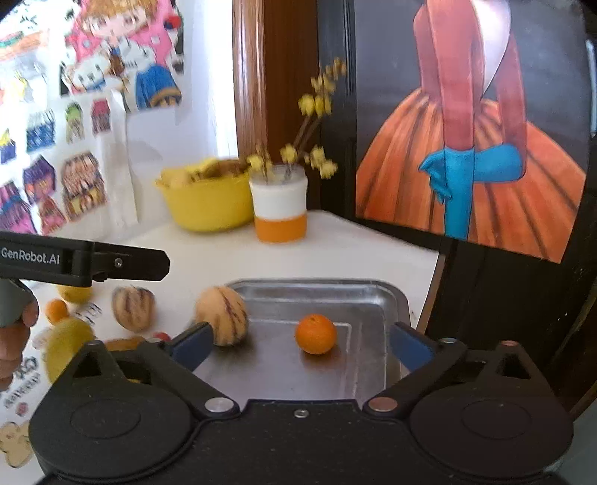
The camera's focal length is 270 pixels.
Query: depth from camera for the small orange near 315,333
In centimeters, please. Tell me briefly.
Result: From where the picture was taken, the small orange near 315,333 is about 21.0 centimetres away.
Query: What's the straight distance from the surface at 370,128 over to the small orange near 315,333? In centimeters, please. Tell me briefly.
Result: The straight-line distance between the surface at 370,128 and the small orange near 315,333 is 54.5 centimetres.
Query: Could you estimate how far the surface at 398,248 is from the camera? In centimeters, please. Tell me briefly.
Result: The range from the camera to the surface at 398,248 is 39.1 centimetres.
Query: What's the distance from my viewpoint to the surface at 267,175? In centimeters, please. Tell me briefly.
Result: The z-distance from the camera to the surface at 267,175 is 35.5 centimetres.
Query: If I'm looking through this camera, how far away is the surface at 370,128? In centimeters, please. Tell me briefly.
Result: From where the picture was taken, the surface at 370,128 is about 59.1 centimetres away.
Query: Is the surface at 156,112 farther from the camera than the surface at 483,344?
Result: No
